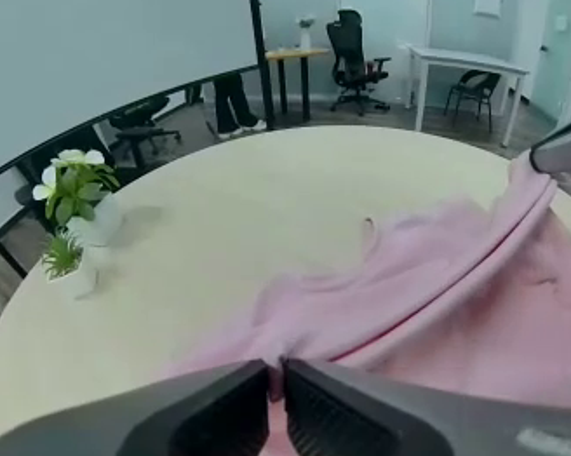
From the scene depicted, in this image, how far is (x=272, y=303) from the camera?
24.9 centimetres

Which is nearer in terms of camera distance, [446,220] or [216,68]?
[446,220]

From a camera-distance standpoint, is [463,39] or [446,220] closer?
[446,220]

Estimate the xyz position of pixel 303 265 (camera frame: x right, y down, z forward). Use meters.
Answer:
(0.021, 0.043, 0.301)

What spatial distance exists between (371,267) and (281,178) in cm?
25.3

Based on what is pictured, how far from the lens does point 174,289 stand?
0.949ft

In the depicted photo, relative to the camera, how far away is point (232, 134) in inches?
104.28

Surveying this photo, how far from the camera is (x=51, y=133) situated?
23.87 inches

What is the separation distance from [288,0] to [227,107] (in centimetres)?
173.1

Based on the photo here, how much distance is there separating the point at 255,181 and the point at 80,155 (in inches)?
11.01

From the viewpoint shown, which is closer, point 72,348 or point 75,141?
point 72,348

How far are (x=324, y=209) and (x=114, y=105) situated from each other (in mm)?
793

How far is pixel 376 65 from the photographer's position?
2604mm

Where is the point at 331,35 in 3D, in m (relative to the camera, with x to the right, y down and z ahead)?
(0.519, -2.094, 2.492)

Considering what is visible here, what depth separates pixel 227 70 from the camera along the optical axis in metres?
0.955

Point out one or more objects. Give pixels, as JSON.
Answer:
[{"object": "large white screen", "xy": [58, 25]}]

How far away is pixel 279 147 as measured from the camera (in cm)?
56.5

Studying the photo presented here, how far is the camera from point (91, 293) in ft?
0.946
